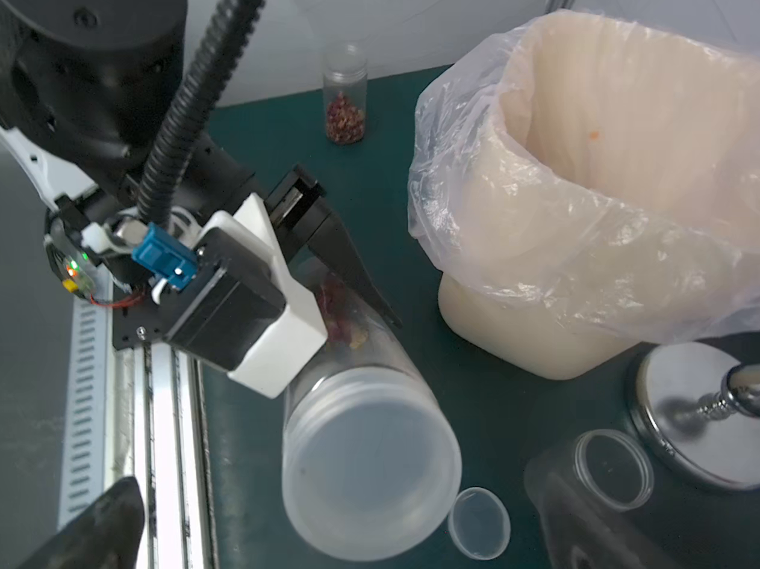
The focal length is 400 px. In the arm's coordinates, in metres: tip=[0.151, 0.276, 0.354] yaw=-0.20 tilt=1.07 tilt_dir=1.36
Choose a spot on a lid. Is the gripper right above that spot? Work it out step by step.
Lid: pixel (480, 518)
Going straight down, the gripper lands at: (339, 514)
Offset right in the image ≈ 0.142 m
Offset up in the image ≈ 0.029 m
Image right, in the arm's axes = (cos(yaw), sin(yaw)) = (cos(-0.20), sin(-0.20)) = (0.980, -0.199)
Image up, in the arm's axes = (-sin(yaw), cos(yaw)) = (0.199, 0.980)
Move = offset right × image right + offset up × image up = 0.142 × (0.980, -0.199) + 0.029 × (0.199, 0.980) = (0.145, 0.000) m
New position = tip + move = (0.151, 0.276) + (0.145, 0.000) = (0.296, 0.276) m
Length of the move = √(0.145² + 0.000²) = 0.145 m
Lined up (within 0.02 m)? 0.145 ≥ 0.02, so no
